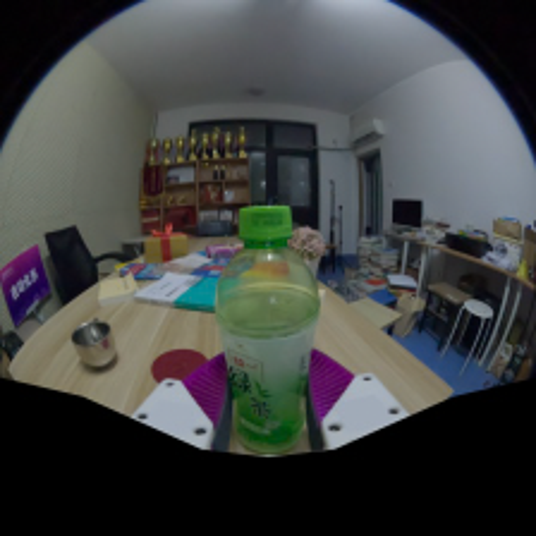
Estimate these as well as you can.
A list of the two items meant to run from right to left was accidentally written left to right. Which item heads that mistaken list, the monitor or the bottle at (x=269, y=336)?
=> the bottle
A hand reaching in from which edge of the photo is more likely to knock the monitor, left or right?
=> right
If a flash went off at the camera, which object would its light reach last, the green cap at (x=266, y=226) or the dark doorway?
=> the dark doorway
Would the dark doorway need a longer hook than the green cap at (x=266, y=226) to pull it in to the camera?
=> yes
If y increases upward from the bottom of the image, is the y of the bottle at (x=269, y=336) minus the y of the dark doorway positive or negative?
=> negative
